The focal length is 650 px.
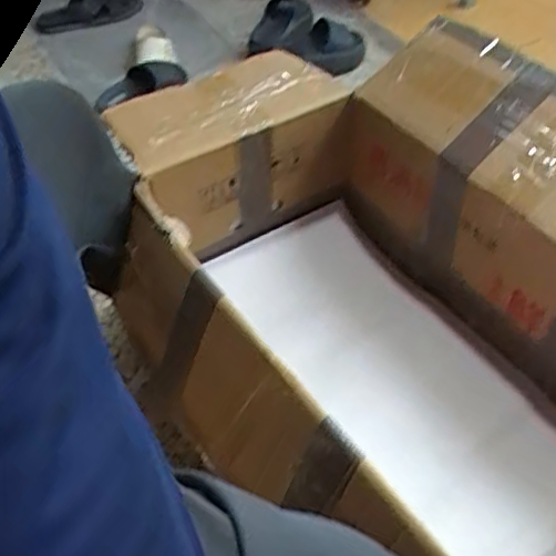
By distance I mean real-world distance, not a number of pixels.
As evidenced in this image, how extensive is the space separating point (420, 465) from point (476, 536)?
0.106 meters

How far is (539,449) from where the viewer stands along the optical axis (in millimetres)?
734

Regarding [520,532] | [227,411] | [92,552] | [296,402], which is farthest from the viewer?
[520,532]

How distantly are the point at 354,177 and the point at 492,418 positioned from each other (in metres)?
0.348

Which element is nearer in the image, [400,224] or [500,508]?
[500,508]

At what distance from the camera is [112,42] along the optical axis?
1.469 metres

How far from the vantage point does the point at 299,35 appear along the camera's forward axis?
53.18 inches

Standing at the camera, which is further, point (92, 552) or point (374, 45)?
point (374, 45)

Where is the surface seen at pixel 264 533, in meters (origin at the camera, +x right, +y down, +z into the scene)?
(-0.007, 0.129, 0.329)

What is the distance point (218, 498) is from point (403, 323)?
0.545m

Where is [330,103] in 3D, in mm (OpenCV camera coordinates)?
(66, -220, 828)

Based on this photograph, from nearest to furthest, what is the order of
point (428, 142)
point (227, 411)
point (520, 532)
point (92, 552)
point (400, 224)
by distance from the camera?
point (92, 552)
point (227, 411)
point (520, 532)
point (428, 142)
point (400, 224)

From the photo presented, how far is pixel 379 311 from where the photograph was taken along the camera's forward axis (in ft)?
2.860

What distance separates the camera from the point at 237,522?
0.332m

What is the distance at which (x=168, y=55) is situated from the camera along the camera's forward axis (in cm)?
136.3

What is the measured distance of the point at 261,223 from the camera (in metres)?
0.904

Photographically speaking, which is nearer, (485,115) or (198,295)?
(198,295)

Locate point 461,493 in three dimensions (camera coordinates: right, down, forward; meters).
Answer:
(0.211, 0.248, 0.748)

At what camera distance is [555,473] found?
711 mm

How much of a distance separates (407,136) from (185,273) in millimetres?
305

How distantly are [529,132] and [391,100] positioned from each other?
160 millimetres

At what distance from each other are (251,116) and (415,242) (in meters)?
0.259

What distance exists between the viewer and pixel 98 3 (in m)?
1.508
